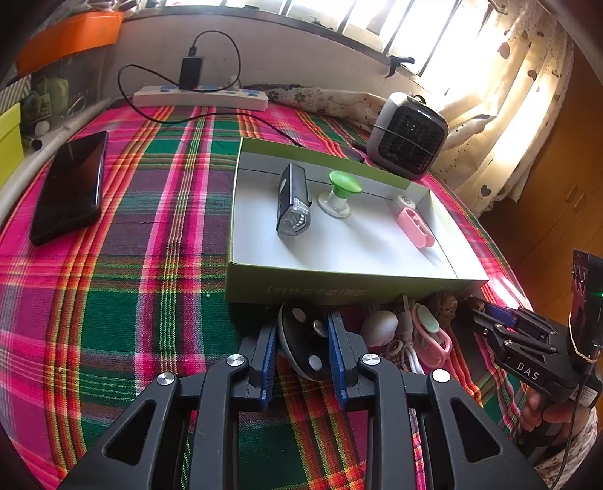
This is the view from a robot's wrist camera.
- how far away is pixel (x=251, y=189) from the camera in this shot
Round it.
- About 20 centimeters.
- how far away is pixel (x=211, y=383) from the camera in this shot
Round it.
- About 6 centimeters.
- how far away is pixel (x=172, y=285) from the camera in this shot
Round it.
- About 12 centimeters.
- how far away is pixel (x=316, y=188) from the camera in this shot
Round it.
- About 23 centimeters.
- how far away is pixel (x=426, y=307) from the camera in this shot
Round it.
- About 16 centimeters.
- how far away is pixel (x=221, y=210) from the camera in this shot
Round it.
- About 17 centimeters.
